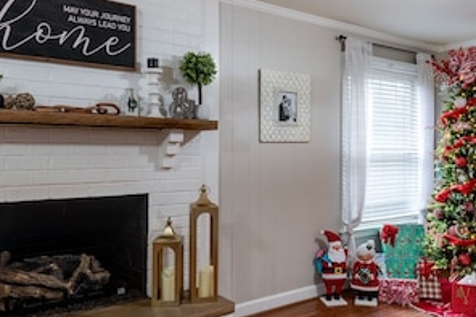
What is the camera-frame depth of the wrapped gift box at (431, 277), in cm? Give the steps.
Edges: (426, 259), (430, 300)
Real size across the view ≈ 34.5 cm
Apparent size = √((430 - 426)² + (300 - 259)²) = 41 px
Focal length ≈ 480 px
Depth = focal length · real size / apparent size = 480 · 34.5 / 41 = 403.9 cm
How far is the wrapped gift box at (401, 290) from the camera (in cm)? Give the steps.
Edges: (379, 292), (417, 292)
Real size across the view ≈ 32.8 cm
Apparent size = 417 - 379 = 38 px
Depth = focal length · real size / apparent size = 480 · 32.8 / 38 = 414.3 cm
